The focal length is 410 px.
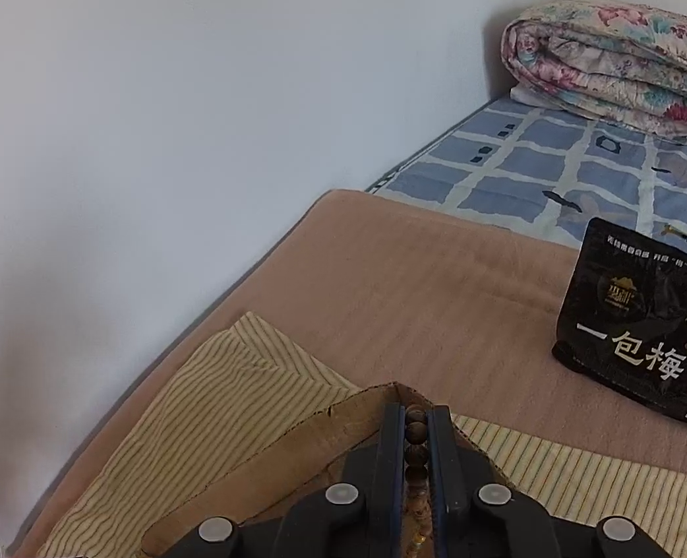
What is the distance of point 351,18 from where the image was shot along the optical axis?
1.747 feet

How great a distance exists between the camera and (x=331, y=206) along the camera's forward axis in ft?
1.98

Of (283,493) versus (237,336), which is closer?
(283,493)

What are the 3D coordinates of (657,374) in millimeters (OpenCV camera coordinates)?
(271, 80, 270)

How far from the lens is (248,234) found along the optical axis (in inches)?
21.24

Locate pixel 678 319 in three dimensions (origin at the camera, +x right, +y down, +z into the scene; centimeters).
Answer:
(27.4, 2.9, 25.1)

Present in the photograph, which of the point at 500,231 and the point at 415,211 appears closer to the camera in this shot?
the point at 500,231

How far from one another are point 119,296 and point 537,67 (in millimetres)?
989

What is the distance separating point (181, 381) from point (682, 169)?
0.97 m

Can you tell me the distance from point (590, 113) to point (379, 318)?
82.1 centimetres

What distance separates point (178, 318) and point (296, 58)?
14.56 inches

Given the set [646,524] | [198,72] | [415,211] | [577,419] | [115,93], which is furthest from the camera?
[415,211]

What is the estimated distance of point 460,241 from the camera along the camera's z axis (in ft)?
1.67

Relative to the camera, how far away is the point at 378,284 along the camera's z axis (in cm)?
48.1

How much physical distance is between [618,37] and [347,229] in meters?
0.77

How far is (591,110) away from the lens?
0.81 m

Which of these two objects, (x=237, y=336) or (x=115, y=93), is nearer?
(x=115, y=93)

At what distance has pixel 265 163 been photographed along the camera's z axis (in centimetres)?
52.3

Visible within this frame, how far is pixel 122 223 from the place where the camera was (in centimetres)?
39.0

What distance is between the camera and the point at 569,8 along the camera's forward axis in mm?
694

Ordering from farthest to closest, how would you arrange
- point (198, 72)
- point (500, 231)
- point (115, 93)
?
point (500, 231)
point (198, 72)
point (115, 93)

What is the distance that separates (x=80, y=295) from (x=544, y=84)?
1032mm

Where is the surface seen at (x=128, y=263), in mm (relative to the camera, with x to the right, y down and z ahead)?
(-242, -21, 411)
